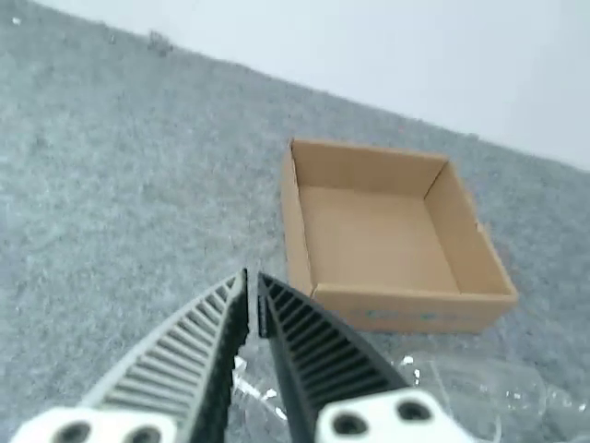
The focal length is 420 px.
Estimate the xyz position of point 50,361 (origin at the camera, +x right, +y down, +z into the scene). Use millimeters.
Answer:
(-141, 79, 242)

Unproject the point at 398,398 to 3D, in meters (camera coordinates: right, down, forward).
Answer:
(0.019, 0.032, 0.077)

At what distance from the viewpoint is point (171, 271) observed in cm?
29.9

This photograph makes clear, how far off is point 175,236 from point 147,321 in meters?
0.072

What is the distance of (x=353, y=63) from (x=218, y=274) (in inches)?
13.38

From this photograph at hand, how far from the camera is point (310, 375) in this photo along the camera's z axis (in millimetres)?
89

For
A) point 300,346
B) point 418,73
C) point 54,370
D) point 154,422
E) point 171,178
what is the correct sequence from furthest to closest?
point 418,73 > point 171,178 > point 54,370 > point 300,346 > point 154,422

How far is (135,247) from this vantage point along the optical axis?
1.000ft

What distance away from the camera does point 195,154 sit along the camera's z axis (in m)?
0.392

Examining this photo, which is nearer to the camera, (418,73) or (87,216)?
(87,216)

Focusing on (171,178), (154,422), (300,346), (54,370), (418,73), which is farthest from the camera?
(418,73)

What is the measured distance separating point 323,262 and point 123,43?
0.349 m

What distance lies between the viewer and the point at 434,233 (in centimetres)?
40.5

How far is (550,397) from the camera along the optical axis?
0.310 meters

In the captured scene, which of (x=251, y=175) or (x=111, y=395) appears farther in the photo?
(x=251, y=175)

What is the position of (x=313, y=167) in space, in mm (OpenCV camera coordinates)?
(19, -55, 392)

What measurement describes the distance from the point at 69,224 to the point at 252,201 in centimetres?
14.1

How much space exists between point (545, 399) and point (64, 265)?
35.7cm

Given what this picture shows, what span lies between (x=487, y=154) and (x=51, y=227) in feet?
1.472

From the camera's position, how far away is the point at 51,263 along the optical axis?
28.0 centimetres

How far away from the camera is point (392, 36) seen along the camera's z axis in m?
0.486

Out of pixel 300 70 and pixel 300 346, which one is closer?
pixel 300 346

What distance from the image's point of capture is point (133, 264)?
0.296m
